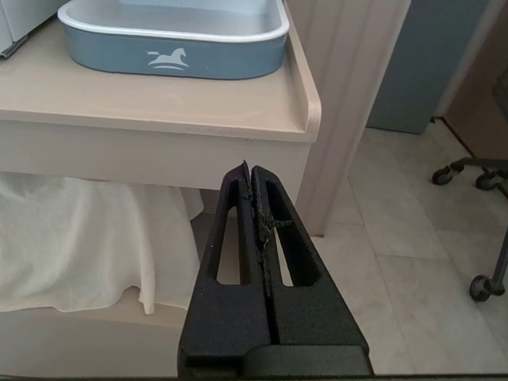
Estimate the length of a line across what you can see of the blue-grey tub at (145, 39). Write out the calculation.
Actual size ≈ 30.4 cm
Endpoints: (68, 39), (286, 39)
Size in pixels = 286 − 68 = 218 px
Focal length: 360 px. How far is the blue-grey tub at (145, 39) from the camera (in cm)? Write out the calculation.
Distance = focal length × actual size ÷ size in pixels = 360 × 30.4 ÷ 218 = 50.2 cm
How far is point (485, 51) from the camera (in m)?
1.859
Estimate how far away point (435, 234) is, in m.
1.478
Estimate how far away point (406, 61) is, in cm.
185.2
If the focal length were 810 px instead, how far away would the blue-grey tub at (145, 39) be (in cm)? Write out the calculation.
Distance = focal length × actual size ÷ size in pixels = 810 × 30.4 ÷ 218 = 113.0 cm
